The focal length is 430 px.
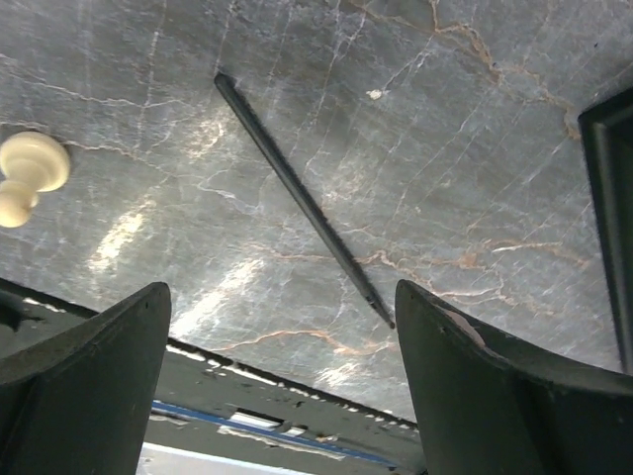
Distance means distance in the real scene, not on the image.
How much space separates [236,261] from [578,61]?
0.481 feet

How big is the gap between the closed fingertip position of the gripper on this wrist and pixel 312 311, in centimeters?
8.0

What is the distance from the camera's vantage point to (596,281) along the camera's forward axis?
24.5 cm

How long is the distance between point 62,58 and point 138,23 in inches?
1.00

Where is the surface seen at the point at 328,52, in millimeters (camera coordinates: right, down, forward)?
(3, -56, 131)

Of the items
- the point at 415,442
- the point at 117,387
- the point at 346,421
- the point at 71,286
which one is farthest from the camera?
the point at 415,442

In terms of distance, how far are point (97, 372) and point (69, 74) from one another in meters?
0.09

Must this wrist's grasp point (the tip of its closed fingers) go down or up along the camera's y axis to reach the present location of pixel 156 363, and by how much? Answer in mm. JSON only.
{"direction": "down", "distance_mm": 20}

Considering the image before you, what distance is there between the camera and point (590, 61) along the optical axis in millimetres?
148

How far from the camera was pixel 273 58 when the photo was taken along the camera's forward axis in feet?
0.42

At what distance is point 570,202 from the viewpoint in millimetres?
196

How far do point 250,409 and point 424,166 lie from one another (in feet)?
0.70

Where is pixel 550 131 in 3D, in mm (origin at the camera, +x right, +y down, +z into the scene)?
(87, -40, 166)

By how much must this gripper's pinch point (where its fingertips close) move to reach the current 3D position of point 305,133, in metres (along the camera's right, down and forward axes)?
(0.009, -0.055, 0.001)

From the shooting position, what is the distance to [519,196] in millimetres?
188

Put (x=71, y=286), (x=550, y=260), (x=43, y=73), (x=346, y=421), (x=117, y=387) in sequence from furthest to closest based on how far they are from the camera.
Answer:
(x=346, y=421) > (x=550, y=260) > (x=71, y=286) > (x=43, y=73) > (x=117, y=387)

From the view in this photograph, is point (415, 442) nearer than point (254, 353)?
No

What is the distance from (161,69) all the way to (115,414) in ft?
0.32

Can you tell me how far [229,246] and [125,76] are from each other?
0.265 feet

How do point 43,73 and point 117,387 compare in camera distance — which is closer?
point 117,387

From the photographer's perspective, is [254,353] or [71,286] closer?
[71,286]

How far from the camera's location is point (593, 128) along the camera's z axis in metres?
0.16

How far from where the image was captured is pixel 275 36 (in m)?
0.12

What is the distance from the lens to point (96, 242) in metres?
0.17

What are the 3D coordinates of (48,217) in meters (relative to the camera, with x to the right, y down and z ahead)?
(-0.103, -0.008, 0.156)

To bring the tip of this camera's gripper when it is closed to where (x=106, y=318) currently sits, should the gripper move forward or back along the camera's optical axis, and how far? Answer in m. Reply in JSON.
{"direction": "back", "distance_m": 0.044}

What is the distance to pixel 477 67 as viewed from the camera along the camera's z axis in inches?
5.62
